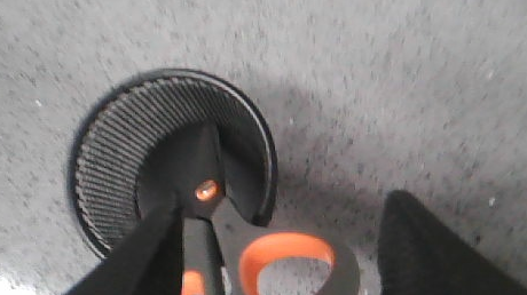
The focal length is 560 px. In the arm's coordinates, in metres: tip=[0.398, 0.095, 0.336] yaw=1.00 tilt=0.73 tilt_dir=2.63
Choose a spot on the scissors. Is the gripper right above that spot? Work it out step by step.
Scissors: pixel (182, 166)
Where the gripper would land: (299, 264)
Offset right in the image ≈ -0.069 m
Offset up in the image ≈ 0.063 m
Image right, in the arm's axes = (cos(yaw), sin(yaw)) = (cos(1.00), sin(1.00)) = (0.540, 0.841)
Image up, in the arm's axes = (-sin(yaw), cos(yaw)) = (-0.841, 0.540)
Move = offset right × image right + offset up × image up = -0.069 × (0.540, 0.841) + 0.063 × (-0.841, 0.540) = (-0.090, -0.024) m
Target = tip + move = (0.398, 0.095) + (-0.090, -0.024) = (0.308, 0.071) m
Distance to move = √((-0.090)² + (-0.024)²) = 0.093 m
Lined up (within 0.02 m)? 0.093 ≥ 0.02, so no
